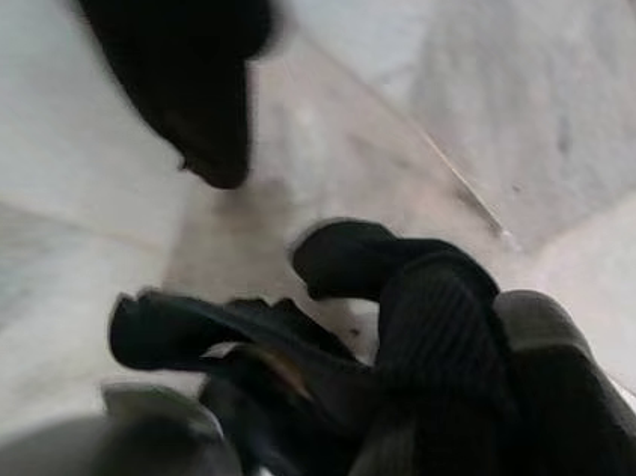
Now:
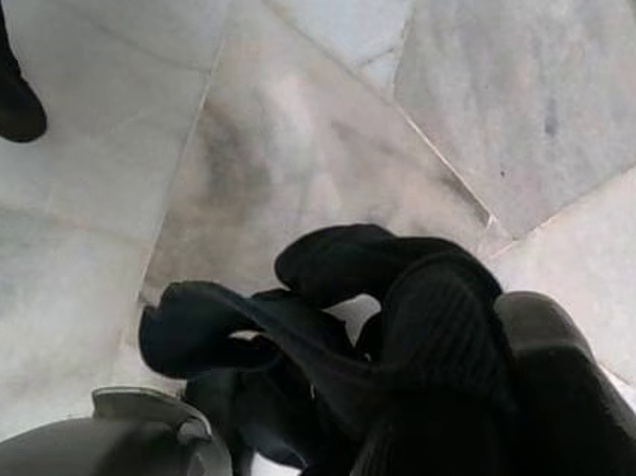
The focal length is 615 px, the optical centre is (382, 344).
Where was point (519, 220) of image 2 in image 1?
[531, 235]
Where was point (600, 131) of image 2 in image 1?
[612, 150]
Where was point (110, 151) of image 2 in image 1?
[132, 160]
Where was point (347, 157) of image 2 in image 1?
[363, 170]
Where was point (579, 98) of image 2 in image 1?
[591, 118]
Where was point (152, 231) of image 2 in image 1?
[171, 238]
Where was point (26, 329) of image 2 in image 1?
[42, 332]
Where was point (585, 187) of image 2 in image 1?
[597, 204]
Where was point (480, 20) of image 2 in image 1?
[494, 41]
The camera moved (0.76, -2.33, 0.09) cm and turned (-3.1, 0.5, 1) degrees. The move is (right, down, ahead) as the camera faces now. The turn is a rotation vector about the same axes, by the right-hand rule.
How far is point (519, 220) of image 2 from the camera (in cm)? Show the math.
Same point in image 1: (531, 235)
Lens distortion: small
With the camera's turn undone = (531, 235) rotated by (3.1, -0.5, -1) degrees = (525, 198)
Parallax in y = 198 − 220 = -22 px
Pixels from centre = 198 − 344 = -146 px
Depth = (focal length × move down − pixels from centre × move ahead) / parallax = (615 × (-2.33) − (-146) × 0.09) / (-22) = (-1432.95 − (-13.14)) / (-22) = -1419.81 / (-22) = 64.5 cm
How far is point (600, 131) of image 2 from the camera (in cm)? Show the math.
Same point in image 1: (612, 150)
Lens distortion: small
With the camera's turn undone = (612, 150) rotated by (3.1, -0.5, -1) degrees = (606, 109)
Parallax in y = 109 − 131 = -22 px
Pixels from centre = 109 − 344 = -235 px
Depth = (focal length × move down − pixels from centre × move ahead) / parallax = (615 × (-2.33) − (-235) × 0.09) / (-22) = (-1432.95 − (-21.15)) / (-22) = -1411.8 / (-22) = 64.2 cm
